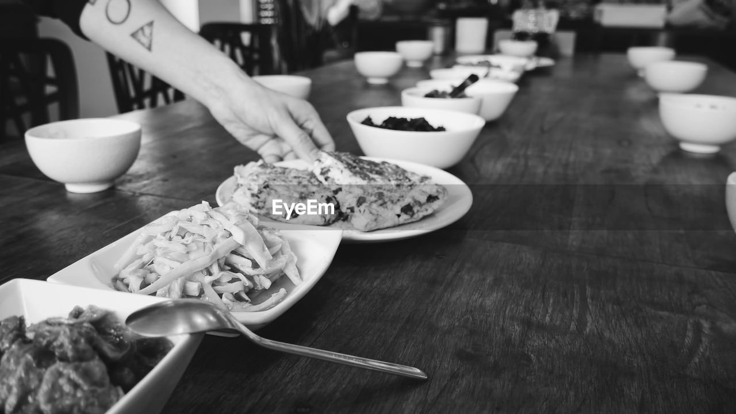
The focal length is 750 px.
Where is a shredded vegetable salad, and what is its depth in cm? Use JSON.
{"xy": [207, 258], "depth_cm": 51.9}
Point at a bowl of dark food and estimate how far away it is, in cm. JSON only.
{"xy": [415, 133], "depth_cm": 79.7}
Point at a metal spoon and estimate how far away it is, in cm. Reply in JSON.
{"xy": [222, 319], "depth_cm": 42.1}
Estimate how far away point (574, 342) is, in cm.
49.7
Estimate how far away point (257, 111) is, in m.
0.863
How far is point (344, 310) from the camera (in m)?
0.535
